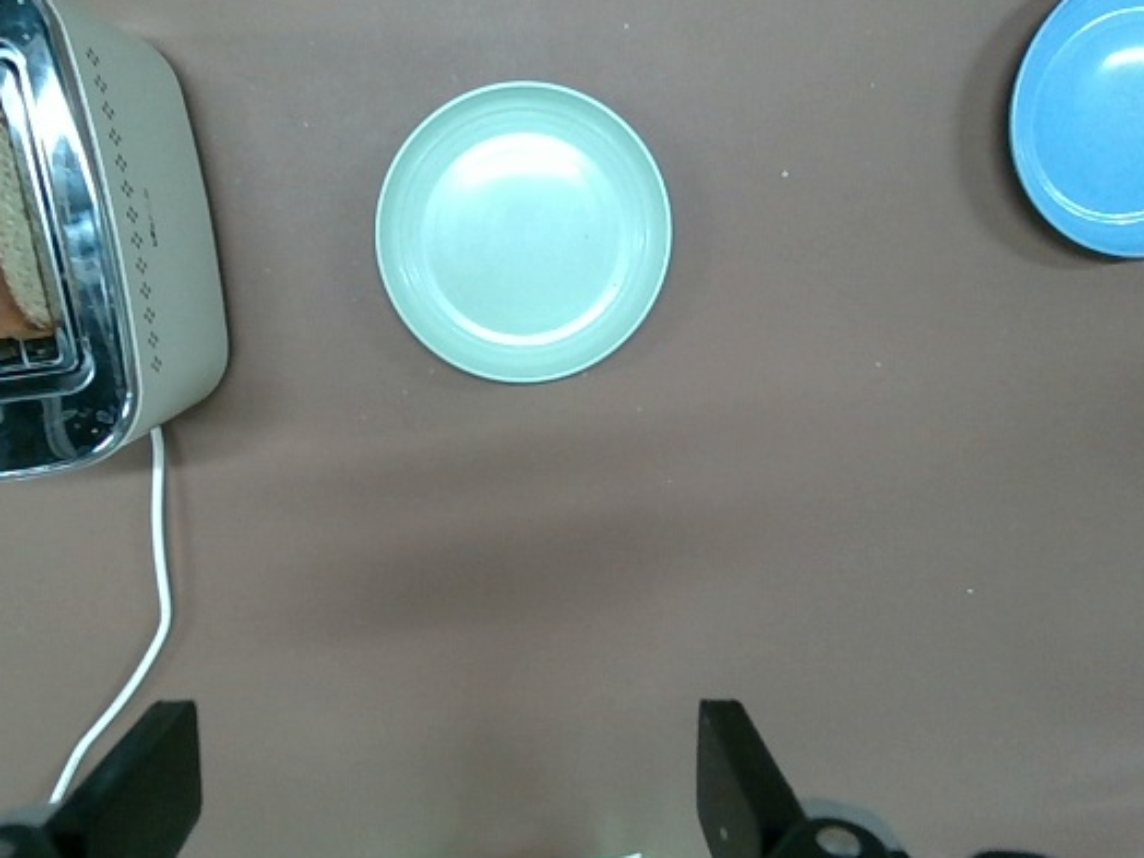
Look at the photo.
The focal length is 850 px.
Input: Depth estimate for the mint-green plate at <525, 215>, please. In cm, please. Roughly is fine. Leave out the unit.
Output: 58
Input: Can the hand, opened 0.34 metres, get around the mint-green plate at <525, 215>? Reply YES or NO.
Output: YES
